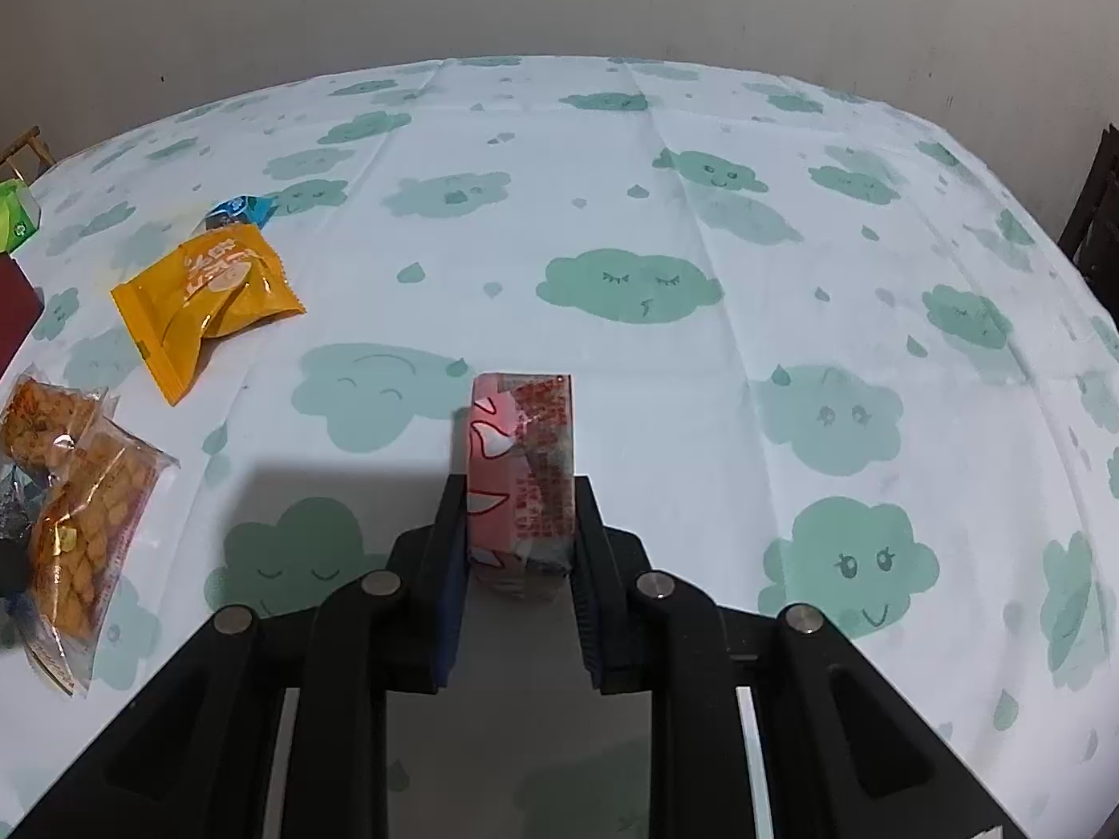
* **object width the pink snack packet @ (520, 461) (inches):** 1
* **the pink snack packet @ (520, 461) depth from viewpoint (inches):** 4
